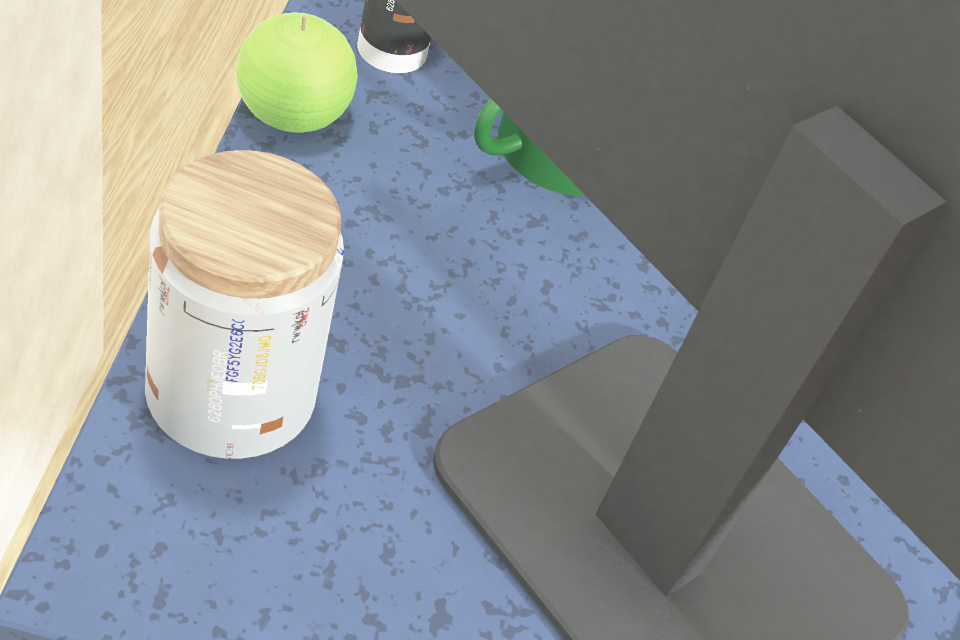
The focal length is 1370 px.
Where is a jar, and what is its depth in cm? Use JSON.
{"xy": [240, 301], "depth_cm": 59.5}
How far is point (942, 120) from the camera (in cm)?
47.8
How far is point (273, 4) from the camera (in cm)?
214.7
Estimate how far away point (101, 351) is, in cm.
165.3
